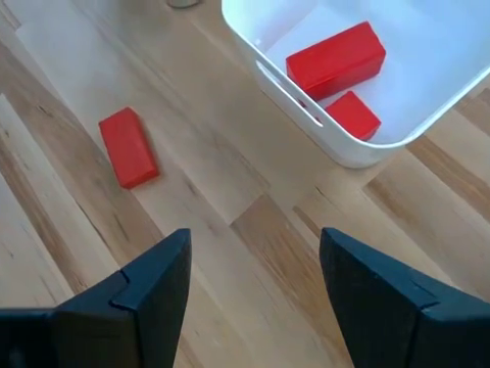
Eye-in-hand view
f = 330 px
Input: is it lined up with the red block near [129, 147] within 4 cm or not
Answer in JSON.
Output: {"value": false}
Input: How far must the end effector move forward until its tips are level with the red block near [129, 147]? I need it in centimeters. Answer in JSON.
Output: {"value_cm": 16.8}
